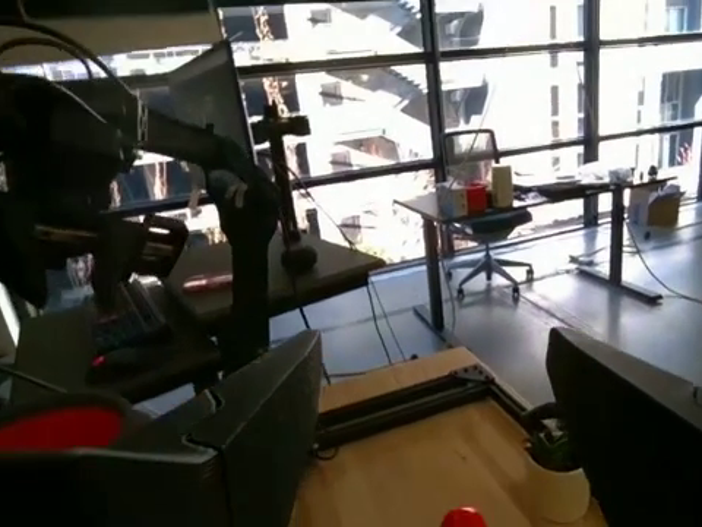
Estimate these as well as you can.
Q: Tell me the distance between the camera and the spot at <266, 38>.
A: 333 cm
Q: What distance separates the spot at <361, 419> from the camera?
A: 78 cm
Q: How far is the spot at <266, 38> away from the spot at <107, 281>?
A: 339 cm
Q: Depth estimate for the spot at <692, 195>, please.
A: 461 cm
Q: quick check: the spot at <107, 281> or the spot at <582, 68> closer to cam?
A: The spot at <107, 281>
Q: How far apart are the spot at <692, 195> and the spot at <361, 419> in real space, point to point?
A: 533 cm
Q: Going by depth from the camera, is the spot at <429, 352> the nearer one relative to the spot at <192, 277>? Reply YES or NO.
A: NO
